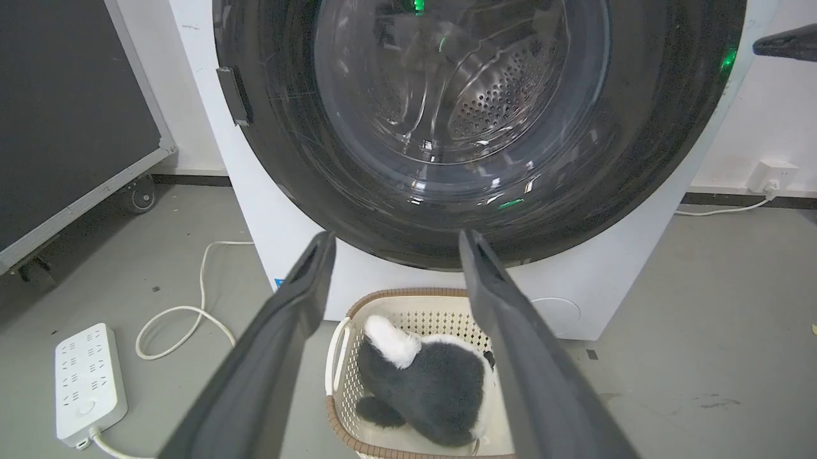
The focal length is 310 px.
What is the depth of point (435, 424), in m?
0.41
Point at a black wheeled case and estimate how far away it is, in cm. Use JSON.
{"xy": [64, 115], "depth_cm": 73.0}
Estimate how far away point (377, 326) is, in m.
0.47
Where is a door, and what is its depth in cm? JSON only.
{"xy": [288, 159], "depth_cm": 37.4}
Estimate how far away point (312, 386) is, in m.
0.55
